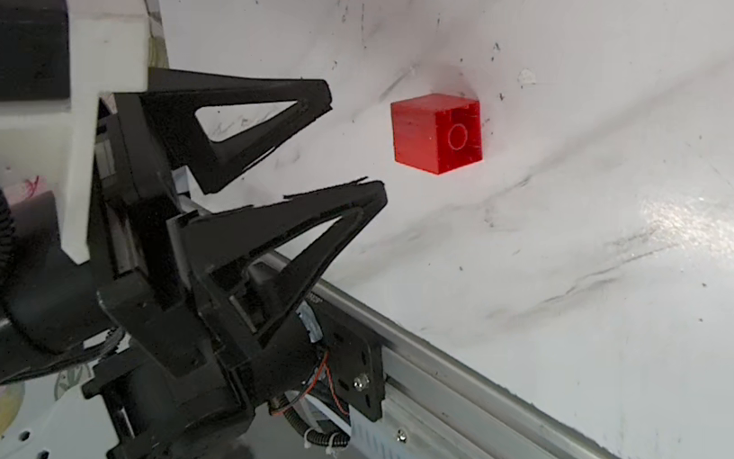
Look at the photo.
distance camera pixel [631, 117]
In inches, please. About 9.4 in from the camera.
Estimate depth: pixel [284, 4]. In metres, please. Estimated at 0.468 m.
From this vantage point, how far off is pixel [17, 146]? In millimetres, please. Roughly 224 mm.
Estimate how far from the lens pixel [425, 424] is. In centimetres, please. It's roughly 46.3 cm from the lens.
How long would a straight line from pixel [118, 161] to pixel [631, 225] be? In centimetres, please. Looks like 20.9 cm.
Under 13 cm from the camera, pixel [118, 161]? no
